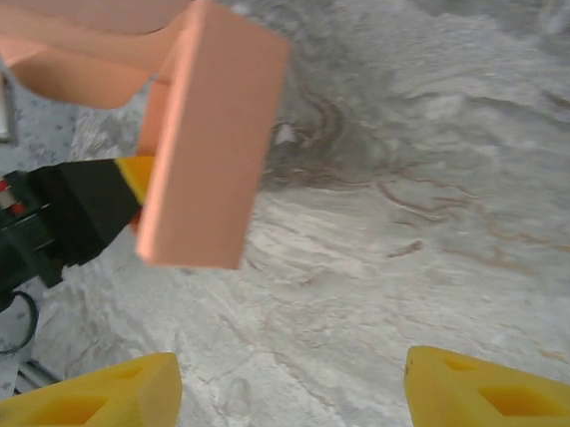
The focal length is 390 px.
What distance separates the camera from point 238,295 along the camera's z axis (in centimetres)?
33.5

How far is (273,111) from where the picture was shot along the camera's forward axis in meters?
0.166

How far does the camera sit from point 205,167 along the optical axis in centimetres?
15.2

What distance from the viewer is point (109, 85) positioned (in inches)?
10.47

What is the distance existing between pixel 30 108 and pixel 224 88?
2.325ft

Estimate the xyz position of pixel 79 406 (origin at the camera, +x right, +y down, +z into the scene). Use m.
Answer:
(-0.038, 0.036, 0.071)

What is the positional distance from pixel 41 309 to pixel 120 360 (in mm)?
302

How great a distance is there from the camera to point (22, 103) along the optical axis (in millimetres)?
689

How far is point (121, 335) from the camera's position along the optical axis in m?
0.453

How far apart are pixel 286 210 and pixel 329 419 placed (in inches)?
6.09

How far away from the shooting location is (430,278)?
0.227 metres

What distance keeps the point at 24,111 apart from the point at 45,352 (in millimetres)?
417

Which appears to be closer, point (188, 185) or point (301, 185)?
point (188, 185)

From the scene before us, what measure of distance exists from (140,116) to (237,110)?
1.395 ft

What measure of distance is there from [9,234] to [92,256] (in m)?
0.051

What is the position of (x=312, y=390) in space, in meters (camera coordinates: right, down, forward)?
(0.019, 0.122, 0.266)

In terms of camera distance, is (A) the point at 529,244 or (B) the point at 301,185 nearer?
(A) the point at 529,244

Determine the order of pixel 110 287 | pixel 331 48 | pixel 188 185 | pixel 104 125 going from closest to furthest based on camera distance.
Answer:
pixel 188 185
pixel 331 48
pixel 110 287
pixel 104 125

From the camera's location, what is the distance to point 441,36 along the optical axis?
9.96 inches

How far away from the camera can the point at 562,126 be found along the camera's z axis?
0.197m

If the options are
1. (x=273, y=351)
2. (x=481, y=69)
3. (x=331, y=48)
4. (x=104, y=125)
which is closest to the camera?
(x=481, y=69)

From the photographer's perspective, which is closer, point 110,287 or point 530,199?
point 530,199

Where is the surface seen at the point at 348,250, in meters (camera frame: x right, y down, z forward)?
(0.044, 0.026, 0.269)
